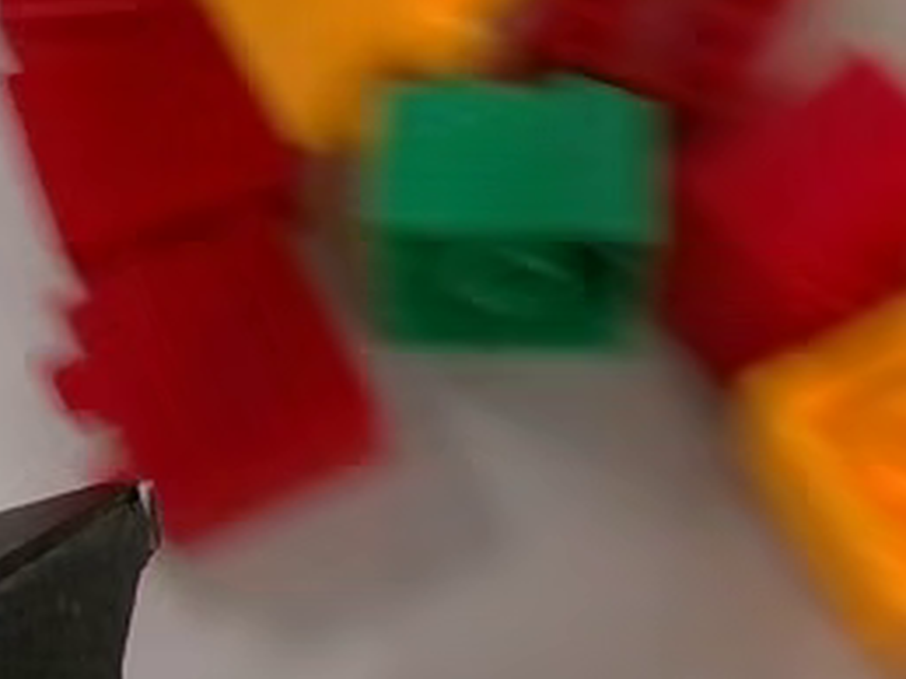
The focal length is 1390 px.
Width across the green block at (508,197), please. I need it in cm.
3.2
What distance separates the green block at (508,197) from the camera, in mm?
144
